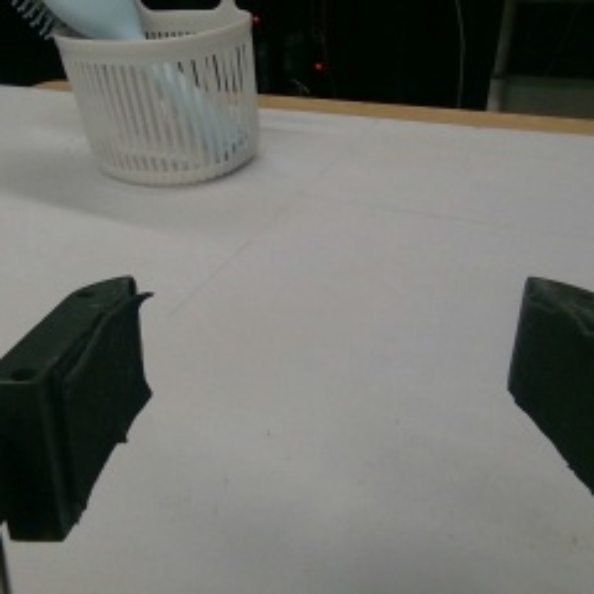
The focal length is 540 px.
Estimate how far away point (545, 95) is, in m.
1.461
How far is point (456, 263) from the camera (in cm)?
26.3
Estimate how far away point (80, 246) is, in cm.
30.6
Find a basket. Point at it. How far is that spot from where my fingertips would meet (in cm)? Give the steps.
Where the fingertips would meet: pixel (326, 338), depth ≈ 11.2 cm
Basket: pixel (162, 87), depth ≈ 31.6 cm
Forward = object depth - fingertip depth = 31.6 - 11.2 = 20.4 cm
Right of the fingertips ≈ -8.0 cm
Down from the fingertips ≈ -13.3 cm
Distance = √(forward² + right² + down²) = √(20.4² + (-8.0)² + (-13.3)²) = 25.6 cm
